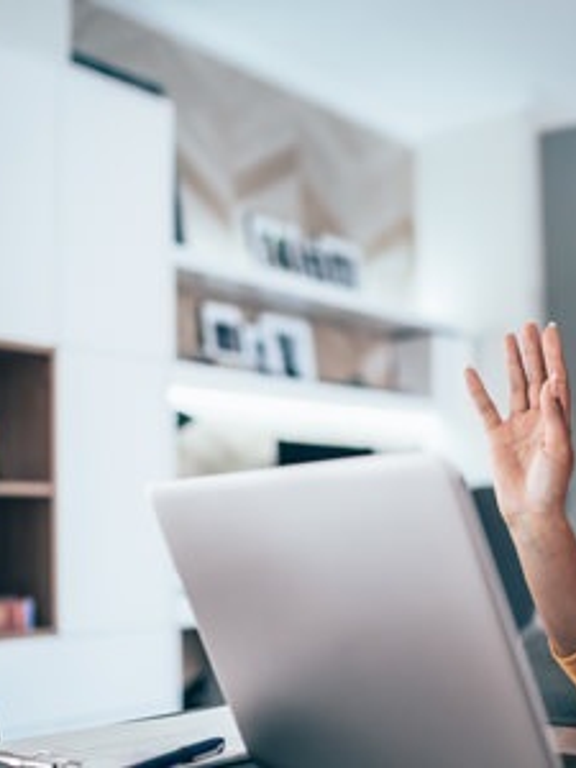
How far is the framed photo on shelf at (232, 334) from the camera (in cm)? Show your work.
Endpoints: (228, 303), (228, 366)
True size ~ 21.3 cm
Size in pixels = 366 - 303 = 63 px
Focal length ~ 1280 px
Distance from the camera = focal length * true size / size in pixels = 1280 * 21.3 / 63 = 432.8 cm
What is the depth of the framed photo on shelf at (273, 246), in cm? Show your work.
Endpoints: (246, 214), (300, 272)
True size ~ 29.5 cm
Size in pixels = sqrt((300 - 246)**2 + (272 - 214)**2) = 79 px
Distance from the camera = focal length * true size / size in pixels = 1280 * 29.5 / 79 = 478.0 cm
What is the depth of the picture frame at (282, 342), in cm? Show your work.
Endpoints: (286, 314), (286, 377)
True size ~ 22.5 cm
Size in pixels = 377 - 314 = 63 px
Distance from the camera = focal length * true size / size in pixels = 1280 * 22.5 / 63 = 457.1 cm
